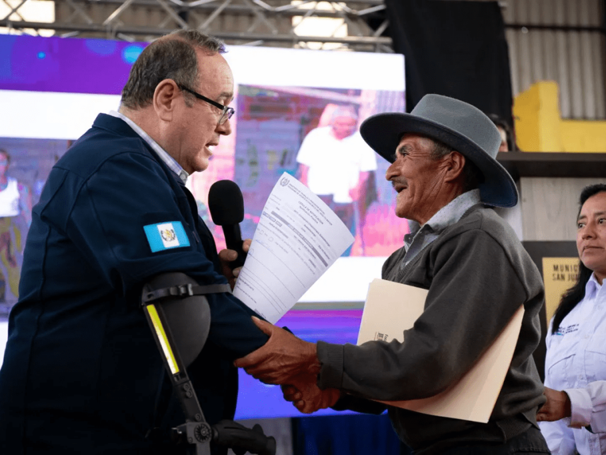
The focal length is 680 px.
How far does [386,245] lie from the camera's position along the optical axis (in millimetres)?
4599

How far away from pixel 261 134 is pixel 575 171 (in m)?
2.03

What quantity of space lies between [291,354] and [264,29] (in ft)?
33.3

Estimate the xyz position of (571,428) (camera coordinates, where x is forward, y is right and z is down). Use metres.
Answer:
(2.93, 1.16, 0.86)

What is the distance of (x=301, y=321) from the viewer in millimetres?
4430

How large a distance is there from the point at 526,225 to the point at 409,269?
253 cm

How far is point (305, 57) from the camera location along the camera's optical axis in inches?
185

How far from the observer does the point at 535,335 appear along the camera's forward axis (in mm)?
1858

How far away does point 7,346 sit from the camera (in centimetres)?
159

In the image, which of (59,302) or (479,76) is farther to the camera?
(479,76)

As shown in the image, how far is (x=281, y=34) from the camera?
17.3ft

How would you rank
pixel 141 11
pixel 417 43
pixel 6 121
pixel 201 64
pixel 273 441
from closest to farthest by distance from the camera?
1. pixel 273 441
2. pixel 201 64
3. pixel 6 121
4. pixel 417 43
5. pixel 141 11

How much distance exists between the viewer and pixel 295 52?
469 cm

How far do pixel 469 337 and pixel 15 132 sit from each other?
350 centimetres

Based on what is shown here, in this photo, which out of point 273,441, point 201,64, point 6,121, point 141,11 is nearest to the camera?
point 273,441

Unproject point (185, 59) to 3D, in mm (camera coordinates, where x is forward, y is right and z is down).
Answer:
(1812, -313, -447)

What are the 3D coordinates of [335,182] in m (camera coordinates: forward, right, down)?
(4.62, 0.22, -0.30)

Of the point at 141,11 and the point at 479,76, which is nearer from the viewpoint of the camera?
the point at 479,76

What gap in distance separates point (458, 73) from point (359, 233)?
200cm

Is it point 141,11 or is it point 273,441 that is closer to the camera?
point 273,441

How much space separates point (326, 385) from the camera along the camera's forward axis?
171 centimetres

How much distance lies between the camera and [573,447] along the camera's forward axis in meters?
2.92

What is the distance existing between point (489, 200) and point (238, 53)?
2872mm
